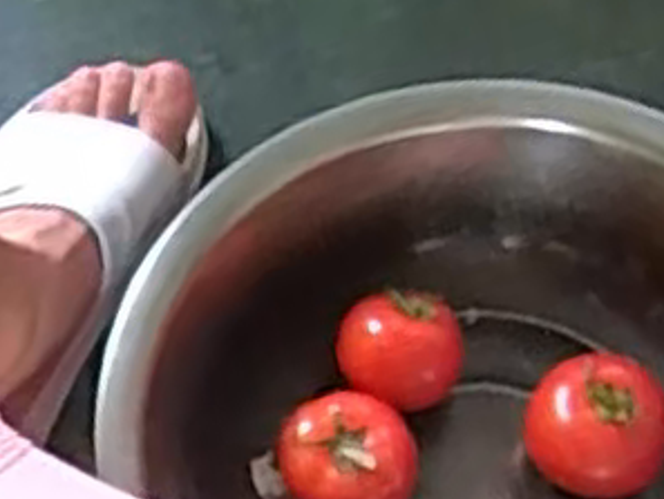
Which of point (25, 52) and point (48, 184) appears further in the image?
point (25, 52)

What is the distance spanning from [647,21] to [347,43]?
0.611 ft

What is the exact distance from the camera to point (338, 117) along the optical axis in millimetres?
798

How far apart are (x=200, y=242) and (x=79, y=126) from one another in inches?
4.84

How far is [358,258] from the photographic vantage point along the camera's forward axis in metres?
0.816

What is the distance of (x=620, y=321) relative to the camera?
0.845 meters

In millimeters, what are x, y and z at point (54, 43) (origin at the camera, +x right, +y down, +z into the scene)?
(-170, -126, 953)

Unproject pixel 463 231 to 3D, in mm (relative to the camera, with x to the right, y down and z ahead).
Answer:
(70, -9, 827)

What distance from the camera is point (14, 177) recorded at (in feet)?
2.685

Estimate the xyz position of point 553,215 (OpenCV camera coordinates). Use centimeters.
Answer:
(11.7, -1.8, 82.3)

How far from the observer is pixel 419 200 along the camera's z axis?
81.7 centimetres

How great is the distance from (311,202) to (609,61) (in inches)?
10.22

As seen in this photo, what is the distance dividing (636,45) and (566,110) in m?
0.185

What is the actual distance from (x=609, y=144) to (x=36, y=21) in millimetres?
373

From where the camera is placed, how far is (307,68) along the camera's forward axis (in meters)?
0.957

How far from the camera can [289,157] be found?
2.582ft

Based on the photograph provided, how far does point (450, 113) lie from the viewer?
0.804m

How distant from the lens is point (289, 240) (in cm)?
79.8

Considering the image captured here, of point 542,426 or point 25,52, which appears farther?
point 25,52

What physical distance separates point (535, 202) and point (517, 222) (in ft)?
0.047
